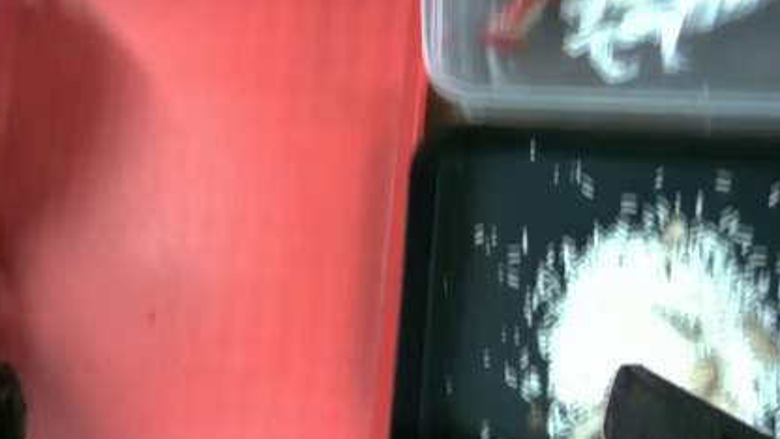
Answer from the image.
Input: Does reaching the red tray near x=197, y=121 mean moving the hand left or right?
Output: Hmm, left.
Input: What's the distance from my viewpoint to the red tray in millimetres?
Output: The red tray sits about 370 mm away.
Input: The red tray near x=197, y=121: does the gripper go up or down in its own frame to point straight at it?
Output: It's down.
